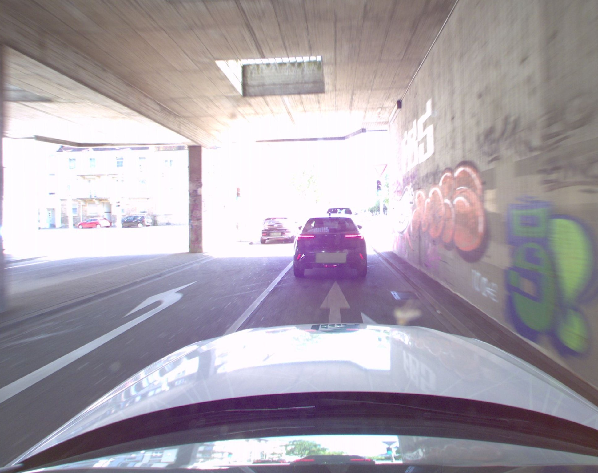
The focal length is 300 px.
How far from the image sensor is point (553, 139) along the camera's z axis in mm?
2471

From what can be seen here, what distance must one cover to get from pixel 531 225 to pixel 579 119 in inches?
43.4

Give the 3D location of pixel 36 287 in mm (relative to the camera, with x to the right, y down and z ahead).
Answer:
(-5561, 1029, 7218)

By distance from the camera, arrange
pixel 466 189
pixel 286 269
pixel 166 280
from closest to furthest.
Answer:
pixel 466 189 < pixel 166 280 < pixel 286 269

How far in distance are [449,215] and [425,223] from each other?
1418mm

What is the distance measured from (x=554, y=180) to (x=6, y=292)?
24.1ft

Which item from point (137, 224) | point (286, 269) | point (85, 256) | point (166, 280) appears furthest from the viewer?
point (137, 224)

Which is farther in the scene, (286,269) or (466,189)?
(286,269)

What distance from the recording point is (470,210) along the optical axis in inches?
170

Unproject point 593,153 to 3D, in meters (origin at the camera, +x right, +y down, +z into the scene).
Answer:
(2.34, -0.64, 2.07)

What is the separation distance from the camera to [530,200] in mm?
2875

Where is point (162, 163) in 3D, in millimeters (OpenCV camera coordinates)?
(-19768, -10898, 45864)

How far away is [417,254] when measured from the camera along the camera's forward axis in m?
7.41

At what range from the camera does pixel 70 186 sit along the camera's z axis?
14861 mm

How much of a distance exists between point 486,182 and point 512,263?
114cm

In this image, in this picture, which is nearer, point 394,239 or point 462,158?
point 462,158

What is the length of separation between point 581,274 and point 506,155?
1.60 meters

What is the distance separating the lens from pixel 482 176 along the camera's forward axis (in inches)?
151

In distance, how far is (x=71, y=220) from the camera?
593 inches

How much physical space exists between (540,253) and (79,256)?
1535 centimetres

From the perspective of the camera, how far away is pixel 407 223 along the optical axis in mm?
8242

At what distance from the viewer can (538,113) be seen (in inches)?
104

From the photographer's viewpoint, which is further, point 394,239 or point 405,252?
point 394,239
